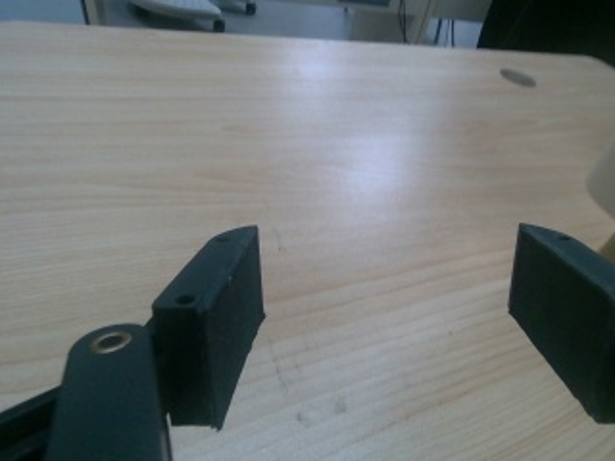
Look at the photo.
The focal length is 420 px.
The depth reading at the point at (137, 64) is 36.5 cm.
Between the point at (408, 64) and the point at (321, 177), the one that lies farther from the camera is the point at (408, 64).
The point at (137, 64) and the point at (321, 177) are 19.9 cm apart.
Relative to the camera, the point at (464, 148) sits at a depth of 35.2 cm.
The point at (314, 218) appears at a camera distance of 26.0 cm.
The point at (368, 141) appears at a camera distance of 33.6 cm.
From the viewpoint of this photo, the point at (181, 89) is 34.6 cm away.
